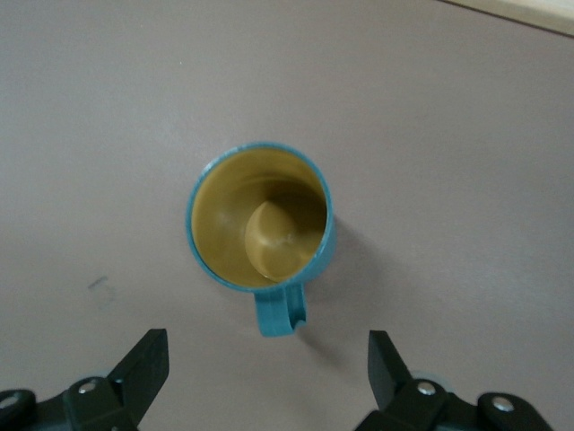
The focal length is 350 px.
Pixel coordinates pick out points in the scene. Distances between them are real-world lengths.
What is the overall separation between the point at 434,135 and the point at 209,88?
0.205 m

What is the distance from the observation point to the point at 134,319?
291 millimetres

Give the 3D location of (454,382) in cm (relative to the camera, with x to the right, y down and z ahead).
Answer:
(11.4, 11.3, 23.9)

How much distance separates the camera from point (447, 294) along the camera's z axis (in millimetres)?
251

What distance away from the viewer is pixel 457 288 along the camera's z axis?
0.251 metres

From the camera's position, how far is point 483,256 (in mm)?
252

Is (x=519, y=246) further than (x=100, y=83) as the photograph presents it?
No

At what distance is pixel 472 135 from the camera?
272 mm

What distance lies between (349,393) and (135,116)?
0.308m

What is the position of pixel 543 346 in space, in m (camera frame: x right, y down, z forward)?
(0.173, 0.086, 0.234)

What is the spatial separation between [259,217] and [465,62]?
21.3 centimetres

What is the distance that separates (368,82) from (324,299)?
0.186 metres

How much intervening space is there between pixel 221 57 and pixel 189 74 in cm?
3.5

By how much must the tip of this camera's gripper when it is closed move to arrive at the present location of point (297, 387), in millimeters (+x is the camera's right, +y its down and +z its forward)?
(16, 62, 93)

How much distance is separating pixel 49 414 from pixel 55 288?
0.833 ft

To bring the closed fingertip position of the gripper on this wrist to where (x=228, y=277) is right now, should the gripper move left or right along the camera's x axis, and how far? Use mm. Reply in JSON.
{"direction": "left", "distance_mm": 24}

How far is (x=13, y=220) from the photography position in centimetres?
33.5

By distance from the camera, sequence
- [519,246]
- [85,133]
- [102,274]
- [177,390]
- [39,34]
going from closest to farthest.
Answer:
[519,246] → [177,390] → [102,274] → [85,133] → [39,34]

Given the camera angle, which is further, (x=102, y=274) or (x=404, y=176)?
(x=102, y=274)

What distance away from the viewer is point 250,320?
0.898ft

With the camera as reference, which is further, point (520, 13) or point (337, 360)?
point (520, 13)

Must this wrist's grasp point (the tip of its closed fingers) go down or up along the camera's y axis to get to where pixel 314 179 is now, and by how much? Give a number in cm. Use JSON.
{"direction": "up", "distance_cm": 8.6}

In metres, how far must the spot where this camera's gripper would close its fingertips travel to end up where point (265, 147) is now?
0.106

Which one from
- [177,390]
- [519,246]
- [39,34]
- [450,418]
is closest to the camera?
[450,418]

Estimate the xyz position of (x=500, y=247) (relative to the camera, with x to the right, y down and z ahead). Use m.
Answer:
(0.153, 0.020, 0.252)

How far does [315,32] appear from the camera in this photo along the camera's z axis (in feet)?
1.040

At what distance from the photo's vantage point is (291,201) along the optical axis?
0.933ft
